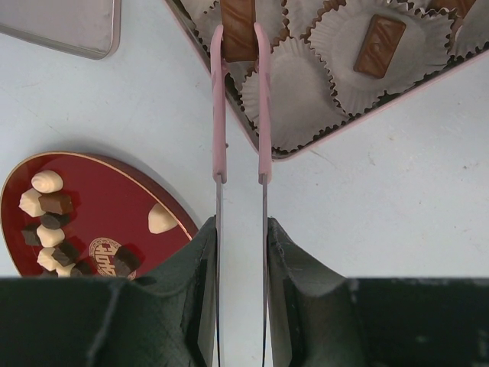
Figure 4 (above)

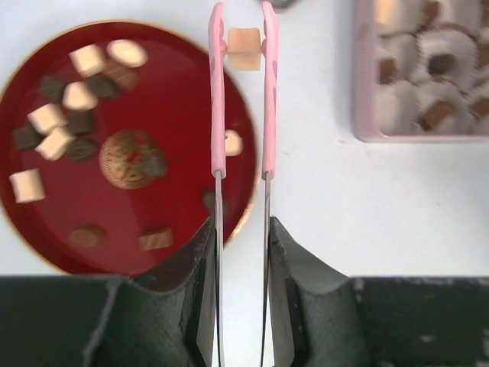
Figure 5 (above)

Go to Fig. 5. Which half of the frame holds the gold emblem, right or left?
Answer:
Left.
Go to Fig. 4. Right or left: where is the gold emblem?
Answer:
Left.
